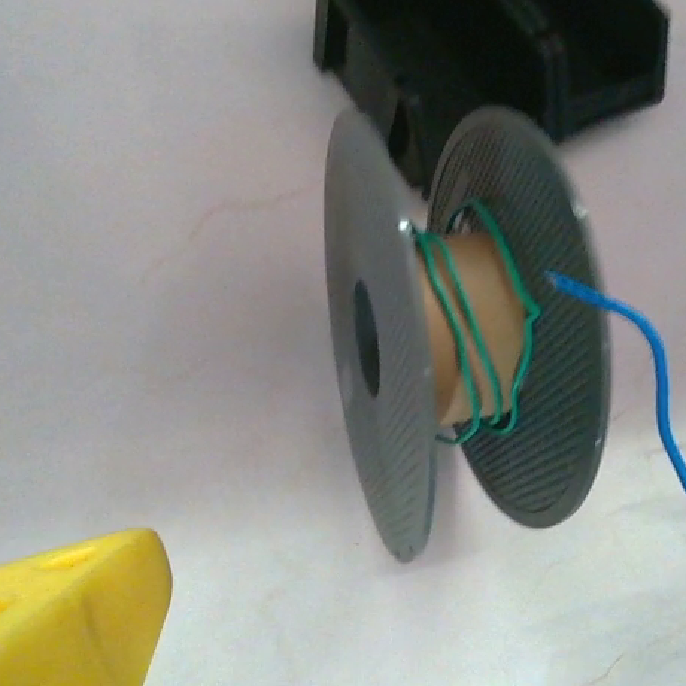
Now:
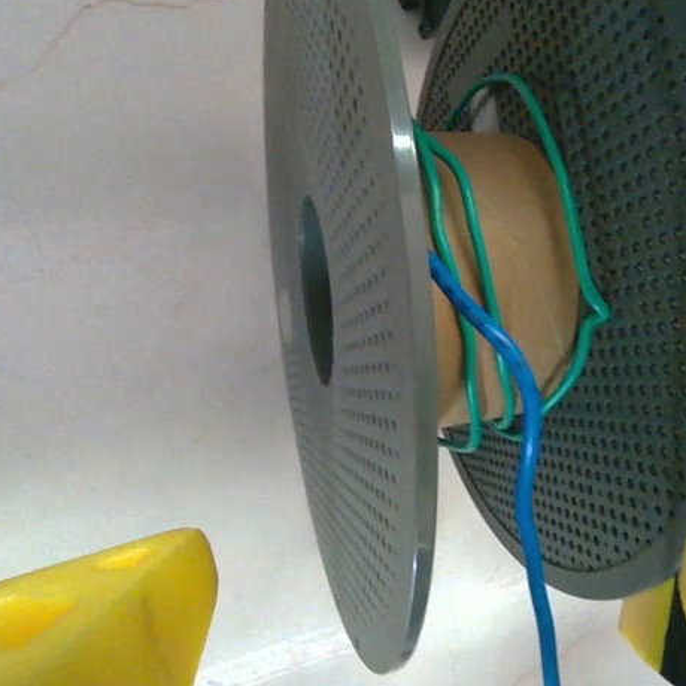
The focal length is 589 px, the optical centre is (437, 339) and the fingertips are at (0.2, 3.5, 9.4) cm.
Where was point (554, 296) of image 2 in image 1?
[508, 313]
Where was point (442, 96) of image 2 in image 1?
[438, 227]
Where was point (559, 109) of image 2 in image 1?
[498, 212]
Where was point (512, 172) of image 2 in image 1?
[476, 248]
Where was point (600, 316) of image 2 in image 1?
[534, 315]
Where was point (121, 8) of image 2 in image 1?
[232, 208]
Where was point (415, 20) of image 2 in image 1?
[419, 191]
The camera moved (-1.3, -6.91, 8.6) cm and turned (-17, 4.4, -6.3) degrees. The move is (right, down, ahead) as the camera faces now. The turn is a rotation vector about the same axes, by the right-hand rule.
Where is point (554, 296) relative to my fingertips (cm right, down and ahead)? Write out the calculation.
Same point in image 1: (508, 313)
Lens distortion: small
Without the rotation = (508, 313) rotated by (17, -4.4, 6.3) degrees = (478, 137)
Parallax in y = 137 − 296 = -159 px
Pixels from centre = 137 − 339 = -202 px
Depth = (focal length × move down − pixels from centre × move ahead) / parallax = (589 × (-6.91) − (-202) × 8.6) / (-159) = (-4069.99 − (-1737.2)) / (-159) = -2332.79 / (-159) = 14.7 cm
Right of the camera = (x − centre x) × depth / focal length = (554 − 437) × 14.7 / 589 = 2.9 cm
Down from the camera = (y − centre y) × depth / focal length = (296 − 339) × 14.7 / 589 = -1.1 cm
From the fingertips = (right, down, depth) − fingertips = (2.9, -1.1, 14.7) − (0.2, 3.5, 9.4) = (2.7, -4.6, 5.3) cm
Between the fingers? no
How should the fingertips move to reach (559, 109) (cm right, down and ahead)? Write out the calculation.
Same point in image 1: (498, 212)
Lens distortion: small
Without the rotation = (498, 212) rotated by (17, -4.4, 6.3) degrees = (482, 18)
Parallax in y = 18 − 109 = -91 px
Pixels from centre = 18 − 339 = -321 px
Depth = (focal length × move down − pixels from centre × move ahead) / parallax = (589 × (-6.91) − (-321) × 8.6) / (-91) = (-4069.99 − (-2760.6)) / (-91) = -1309.39 / (-91) = 14.4 cm
Right of the camera = (x − centre x) × depth / focal length = (559 − 437) × 14.4 / 589 = 3.0 cm
Down from the camera = (y − centre y) × depth / focal length = (109 − 339) × 14.4 / 589 = -5.6 cm
From the fingertips = (right, down, depth) − fingertips = (3.0, -5.6, 14.4) − (0.2, 3.5, 9.4) = (2.8, -9.1, 5.0) cm
Between the fingers? no
